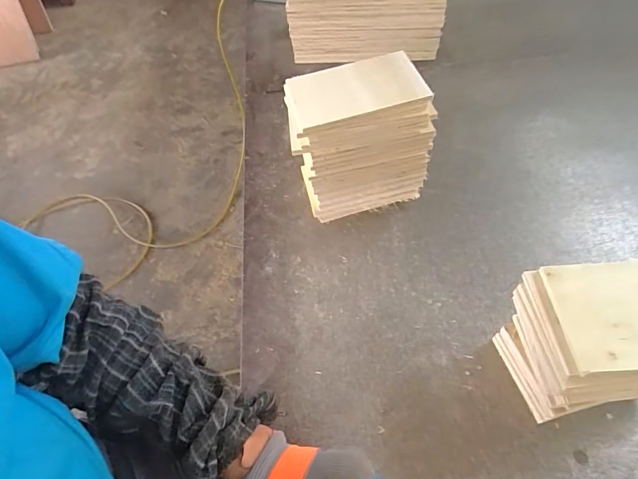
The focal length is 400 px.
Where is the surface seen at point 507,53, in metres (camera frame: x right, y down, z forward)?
(0.469, -0.463, 0.986)

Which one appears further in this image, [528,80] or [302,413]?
[528,80]

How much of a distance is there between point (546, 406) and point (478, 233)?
29.4 cm

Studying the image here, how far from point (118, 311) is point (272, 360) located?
0.277m

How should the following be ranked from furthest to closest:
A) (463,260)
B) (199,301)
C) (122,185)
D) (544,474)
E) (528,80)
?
(122,185)
(199,301)
(528,80)
(463,260)
(544,474)

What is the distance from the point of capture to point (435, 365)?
0.553m

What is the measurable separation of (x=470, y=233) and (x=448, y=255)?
6.0 cm

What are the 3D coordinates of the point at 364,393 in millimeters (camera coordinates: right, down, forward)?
(62, 211, 542)

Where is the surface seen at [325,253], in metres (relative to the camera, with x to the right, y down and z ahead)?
(0.011, 0.023, 0.674)

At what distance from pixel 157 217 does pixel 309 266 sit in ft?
4.298

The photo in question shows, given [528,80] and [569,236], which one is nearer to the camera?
[569,236]

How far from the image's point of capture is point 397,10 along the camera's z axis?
87.1 cm

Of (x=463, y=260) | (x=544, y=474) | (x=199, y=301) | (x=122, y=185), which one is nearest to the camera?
(x=544, y=474)

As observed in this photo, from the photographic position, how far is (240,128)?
2.044 metres

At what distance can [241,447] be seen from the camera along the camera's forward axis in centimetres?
33.5

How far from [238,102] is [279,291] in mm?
1614

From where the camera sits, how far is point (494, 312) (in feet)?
1.928

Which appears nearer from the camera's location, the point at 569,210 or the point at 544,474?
the point at 544,474

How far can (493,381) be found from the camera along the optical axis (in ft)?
1.747

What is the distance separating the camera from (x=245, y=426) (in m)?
0.350

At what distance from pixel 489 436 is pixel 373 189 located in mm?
388

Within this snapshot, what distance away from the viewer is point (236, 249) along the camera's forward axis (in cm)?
164.6

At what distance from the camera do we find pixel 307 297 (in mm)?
632
